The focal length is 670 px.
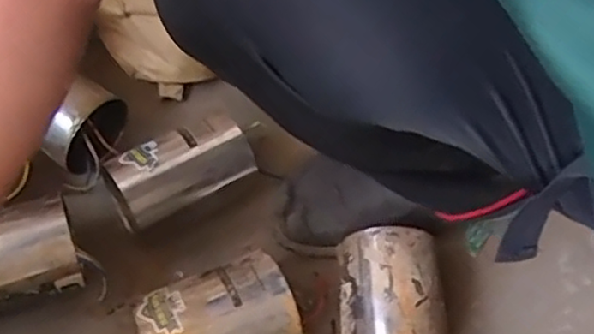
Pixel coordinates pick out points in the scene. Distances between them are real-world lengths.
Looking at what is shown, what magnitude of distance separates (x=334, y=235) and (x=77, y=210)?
0.26m

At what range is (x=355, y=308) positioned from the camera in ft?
1.92

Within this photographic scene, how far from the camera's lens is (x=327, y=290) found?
653mm

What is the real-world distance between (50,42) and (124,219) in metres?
0.31

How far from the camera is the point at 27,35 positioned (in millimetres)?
359

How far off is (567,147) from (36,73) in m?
0.30

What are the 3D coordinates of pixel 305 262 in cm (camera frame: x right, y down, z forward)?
(0.7, 9.6, 66.7)

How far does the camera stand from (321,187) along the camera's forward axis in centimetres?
67.0

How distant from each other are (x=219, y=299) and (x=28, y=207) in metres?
0.20

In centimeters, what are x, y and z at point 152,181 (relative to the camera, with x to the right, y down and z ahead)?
(-13.7, 1.4, 61.3)

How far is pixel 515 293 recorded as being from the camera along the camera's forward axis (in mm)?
687

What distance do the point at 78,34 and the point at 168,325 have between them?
25.8 cm

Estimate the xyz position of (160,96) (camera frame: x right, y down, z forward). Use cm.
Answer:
(-15.6, -8.0, 74.8)

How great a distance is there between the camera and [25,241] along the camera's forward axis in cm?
57.0

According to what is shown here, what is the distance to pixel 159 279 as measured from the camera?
653 millimetres

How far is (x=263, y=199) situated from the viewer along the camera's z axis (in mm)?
700

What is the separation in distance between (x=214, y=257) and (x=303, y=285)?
0.10 meters

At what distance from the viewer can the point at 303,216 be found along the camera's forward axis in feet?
2.17
